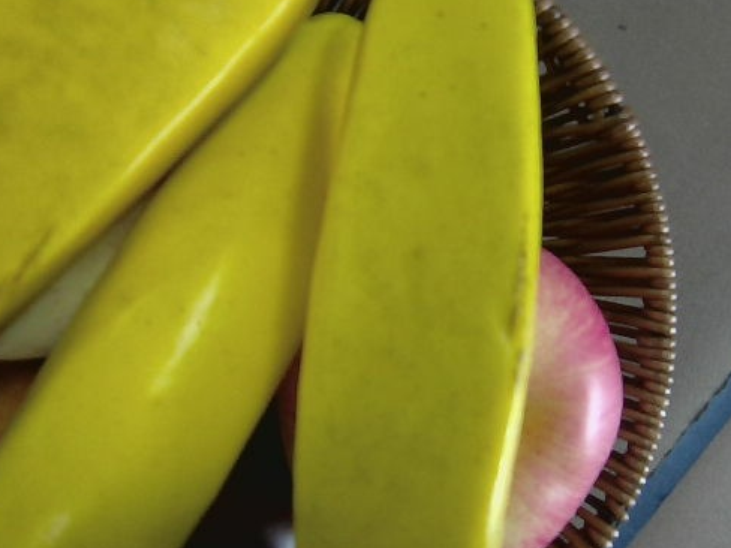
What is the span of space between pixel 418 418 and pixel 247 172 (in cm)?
5.2

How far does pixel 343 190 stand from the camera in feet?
0.380

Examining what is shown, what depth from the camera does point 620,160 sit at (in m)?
0.179

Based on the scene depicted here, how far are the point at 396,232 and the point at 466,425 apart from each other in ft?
0.104

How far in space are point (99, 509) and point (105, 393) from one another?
0.060 feet

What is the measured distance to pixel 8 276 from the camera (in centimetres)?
10.7

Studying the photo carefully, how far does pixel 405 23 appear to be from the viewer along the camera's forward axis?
0.121 meters

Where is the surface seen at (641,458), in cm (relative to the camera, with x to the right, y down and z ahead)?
(7.4, 5.0, 18.5)

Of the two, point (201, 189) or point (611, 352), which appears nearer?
point (201, 189)

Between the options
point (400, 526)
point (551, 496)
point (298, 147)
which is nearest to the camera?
point (400, 526)

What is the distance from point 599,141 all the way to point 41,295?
0.137 metres

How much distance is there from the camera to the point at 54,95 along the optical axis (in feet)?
0.351

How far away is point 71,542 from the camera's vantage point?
11.1 cm

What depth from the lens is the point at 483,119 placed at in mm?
113

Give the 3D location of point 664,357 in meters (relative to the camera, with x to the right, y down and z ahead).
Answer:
(0.079, 0.022, 0.182)

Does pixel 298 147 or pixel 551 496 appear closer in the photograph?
pixel 298 147

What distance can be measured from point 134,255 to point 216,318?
0.018 m

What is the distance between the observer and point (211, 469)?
0.396ft

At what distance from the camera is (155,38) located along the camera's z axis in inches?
4.34

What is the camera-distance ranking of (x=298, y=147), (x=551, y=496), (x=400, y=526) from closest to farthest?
(x=400, y=526)
(x=298, y=147)
(x=551, y=496)

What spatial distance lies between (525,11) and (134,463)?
0.102 m

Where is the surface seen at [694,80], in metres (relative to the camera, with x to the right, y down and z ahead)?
(0.107, -0.063, 0.221)

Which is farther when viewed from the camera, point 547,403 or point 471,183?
point 547,403
